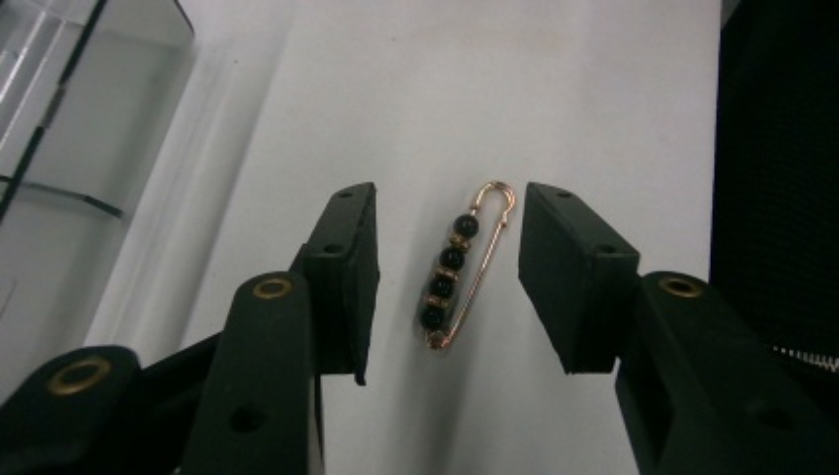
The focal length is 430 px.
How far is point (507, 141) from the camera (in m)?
0.144
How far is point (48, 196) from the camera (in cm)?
9.4
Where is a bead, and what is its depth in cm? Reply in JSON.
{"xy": [467, 226], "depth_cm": 13.2}
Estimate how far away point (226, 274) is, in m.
0.129
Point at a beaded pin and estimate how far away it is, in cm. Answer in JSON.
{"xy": [438, 297], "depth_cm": 12.6}
